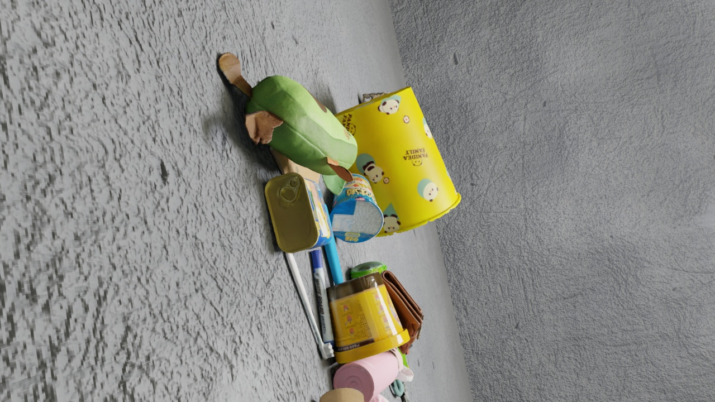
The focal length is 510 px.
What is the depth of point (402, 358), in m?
0.937
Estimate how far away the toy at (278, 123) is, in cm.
67.9
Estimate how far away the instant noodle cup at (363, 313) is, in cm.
79.7
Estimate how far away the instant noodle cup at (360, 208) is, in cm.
94.9
